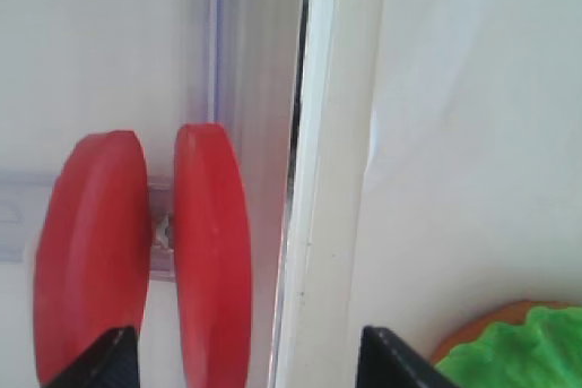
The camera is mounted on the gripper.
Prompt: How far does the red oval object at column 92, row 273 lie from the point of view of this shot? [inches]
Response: 4.9 inches

